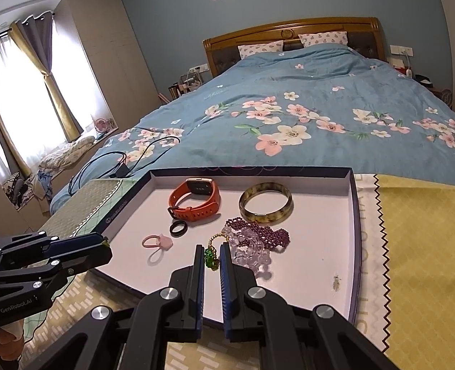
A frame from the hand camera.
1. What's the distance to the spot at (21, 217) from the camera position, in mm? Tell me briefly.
Somewhere near 1291 millimeters.
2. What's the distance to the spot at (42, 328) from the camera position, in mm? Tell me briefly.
Somewhere near 157 millimeters.
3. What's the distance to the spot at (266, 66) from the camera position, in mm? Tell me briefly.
Somewhere near 1584 millimeters.
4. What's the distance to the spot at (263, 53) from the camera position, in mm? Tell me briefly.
Somewhere near 1708 millimeters.
